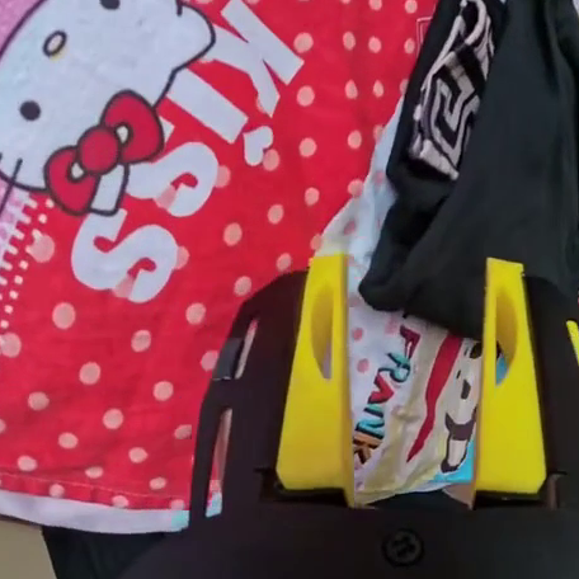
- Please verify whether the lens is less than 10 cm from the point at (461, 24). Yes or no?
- No.
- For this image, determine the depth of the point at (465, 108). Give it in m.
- Approximately 0.175 m.
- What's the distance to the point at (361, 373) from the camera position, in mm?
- Approximately 227 mm.
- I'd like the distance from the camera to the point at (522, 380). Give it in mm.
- Approximately 68 mm.
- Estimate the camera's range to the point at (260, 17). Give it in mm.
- Approximately 128 mm.
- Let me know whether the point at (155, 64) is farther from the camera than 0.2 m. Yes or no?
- No.
